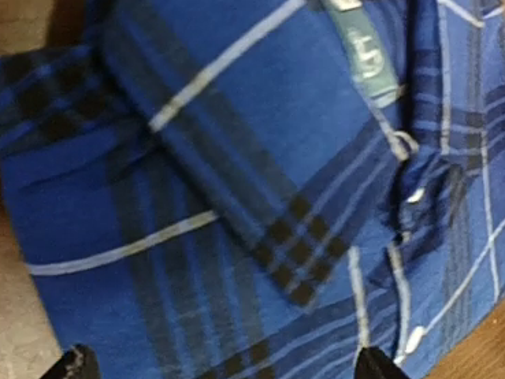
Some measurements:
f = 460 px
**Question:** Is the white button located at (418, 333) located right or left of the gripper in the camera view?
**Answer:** right

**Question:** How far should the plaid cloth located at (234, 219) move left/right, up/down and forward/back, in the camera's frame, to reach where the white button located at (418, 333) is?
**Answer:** right by 7.9 cm, down by 6.1 cm and forward by 5.0 cm

